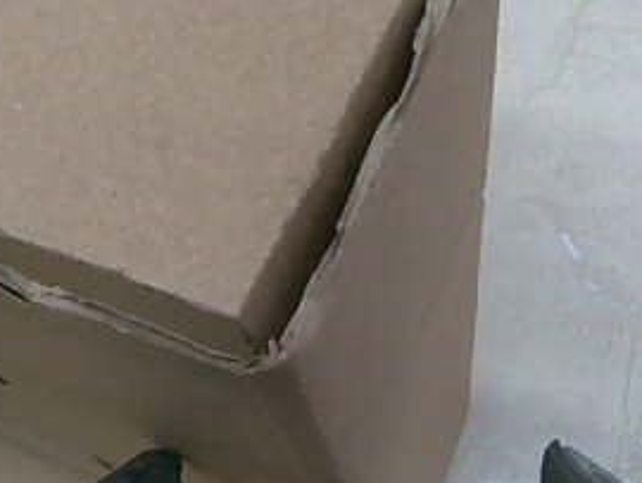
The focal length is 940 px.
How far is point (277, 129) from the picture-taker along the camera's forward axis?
0.300 feet

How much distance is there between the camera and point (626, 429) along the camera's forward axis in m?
0.249

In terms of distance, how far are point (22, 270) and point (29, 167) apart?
0.41 inches

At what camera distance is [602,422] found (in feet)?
0.825

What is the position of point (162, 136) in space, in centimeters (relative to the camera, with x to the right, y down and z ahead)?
(-1.5, -1.0, 9.2)

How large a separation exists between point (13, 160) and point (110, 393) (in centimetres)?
4.6

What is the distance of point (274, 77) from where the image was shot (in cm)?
9.5

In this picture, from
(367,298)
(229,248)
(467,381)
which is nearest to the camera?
(229,248)

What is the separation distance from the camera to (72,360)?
4.73 inches

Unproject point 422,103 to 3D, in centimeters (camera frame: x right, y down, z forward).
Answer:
(1.1, -1.5, 10.4)

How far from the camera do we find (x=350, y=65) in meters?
0.095

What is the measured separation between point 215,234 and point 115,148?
1.4 cm

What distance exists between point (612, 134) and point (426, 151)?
0.189m

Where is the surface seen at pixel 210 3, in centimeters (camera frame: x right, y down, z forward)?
(-1.1, -2.4, 10.0)

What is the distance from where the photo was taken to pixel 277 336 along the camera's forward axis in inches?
3.53

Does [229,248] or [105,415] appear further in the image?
[105,415]

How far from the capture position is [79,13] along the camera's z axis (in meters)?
0.102

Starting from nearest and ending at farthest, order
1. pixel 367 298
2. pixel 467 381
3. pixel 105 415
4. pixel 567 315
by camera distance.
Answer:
pixel 367 298, pixel 105 415, pixel 467 381, pixel 567 315

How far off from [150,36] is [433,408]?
110mm

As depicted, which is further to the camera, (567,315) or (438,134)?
(567,315)

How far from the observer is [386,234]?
0.353ft

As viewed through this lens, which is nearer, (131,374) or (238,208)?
(238,208)
